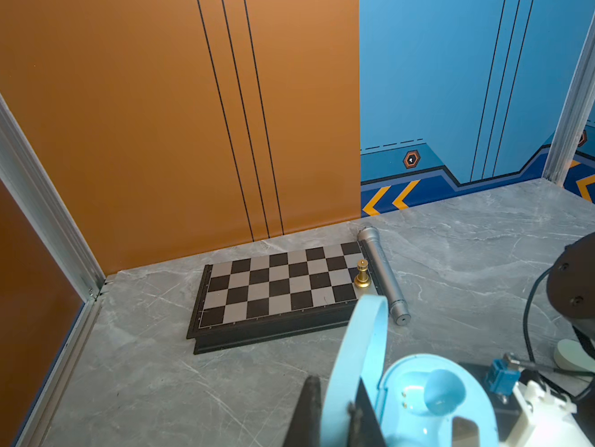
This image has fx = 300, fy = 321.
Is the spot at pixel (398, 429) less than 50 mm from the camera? No.
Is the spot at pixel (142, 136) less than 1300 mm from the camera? Yes.
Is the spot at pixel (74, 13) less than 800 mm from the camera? Yes.
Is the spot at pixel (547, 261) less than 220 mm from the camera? No.
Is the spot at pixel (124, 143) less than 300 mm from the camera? No.
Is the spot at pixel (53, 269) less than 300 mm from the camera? No.
